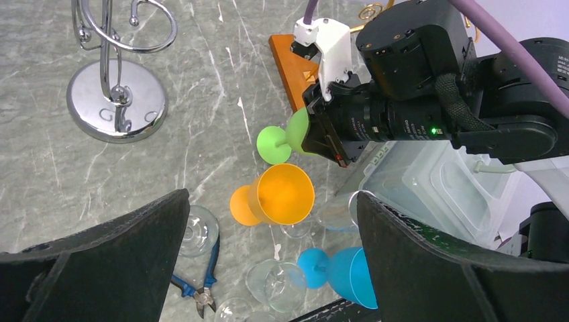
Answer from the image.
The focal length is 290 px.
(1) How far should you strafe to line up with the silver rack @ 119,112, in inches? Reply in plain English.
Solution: The left-right offset of the silver rack @ 119,112 with respect to the end effector is 10.3 inches to the left.
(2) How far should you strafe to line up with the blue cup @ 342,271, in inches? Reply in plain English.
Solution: The left-right offset of the blue cup @ 342,271 with respect to the end effector is 3.6 inches to the right.
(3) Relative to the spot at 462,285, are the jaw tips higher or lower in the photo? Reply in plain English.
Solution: The jaw tips are higher in the photo.
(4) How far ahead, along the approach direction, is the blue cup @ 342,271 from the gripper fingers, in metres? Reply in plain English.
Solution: The approach-axis offset between the TCP and the blue cup @ 342,271 is 0.062 metres.
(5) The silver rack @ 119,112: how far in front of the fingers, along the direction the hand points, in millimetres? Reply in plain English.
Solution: Counting only the direction the gripper points, the silver rack @ 119,112 is ahead of the jaw tips by 274 millimetres.
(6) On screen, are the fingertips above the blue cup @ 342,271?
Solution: Yes.
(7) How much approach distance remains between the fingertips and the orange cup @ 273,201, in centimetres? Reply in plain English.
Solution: Moving straight along its axis, the tool tip reaches the level of the orange cup @ 273,201 after 16.7 centimetres.
